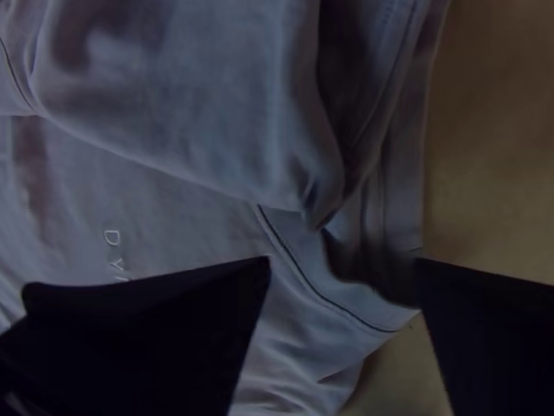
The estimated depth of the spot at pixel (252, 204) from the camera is 5.7 in.
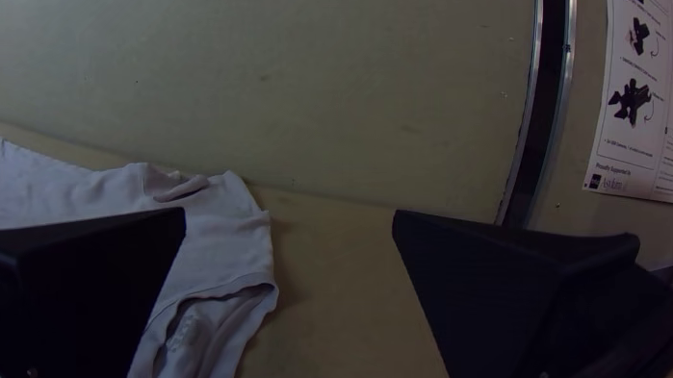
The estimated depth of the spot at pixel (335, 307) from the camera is 12.1 in.
